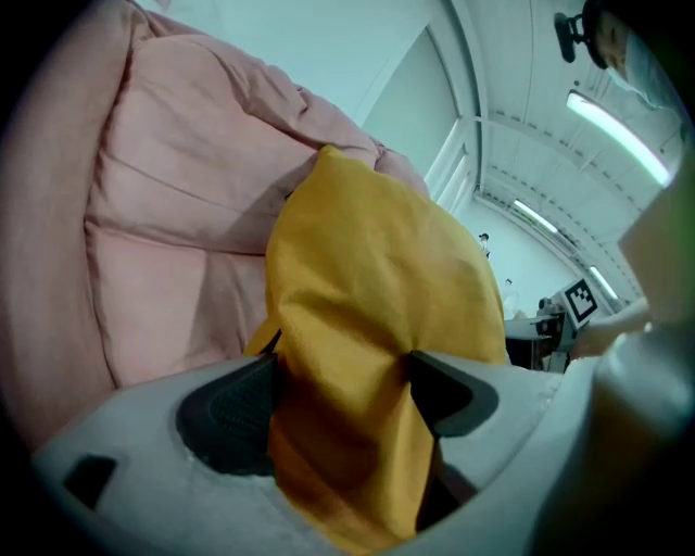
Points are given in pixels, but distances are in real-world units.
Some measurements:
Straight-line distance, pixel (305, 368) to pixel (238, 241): five inches.
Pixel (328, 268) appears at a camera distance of four inches.
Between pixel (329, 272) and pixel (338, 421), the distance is three inches.
